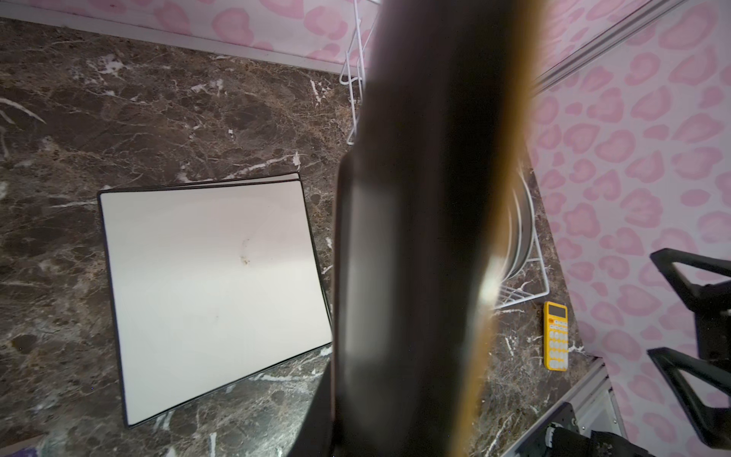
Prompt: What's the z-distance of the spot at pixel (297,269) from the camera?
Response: Around 14.0 in.

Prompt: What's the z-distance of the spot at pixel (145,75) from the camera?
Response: Around 13.0 in.

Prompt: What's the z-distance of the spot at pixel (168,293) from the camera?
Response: Around 11.4 in.

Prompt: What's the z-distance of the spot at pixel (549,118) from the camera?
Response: Around 29.2 in.

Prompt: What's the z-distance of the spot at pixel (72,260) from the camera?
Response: Around 10.4 in.

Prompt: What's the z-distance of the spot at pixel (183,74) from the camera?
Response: Around 13.8 in.

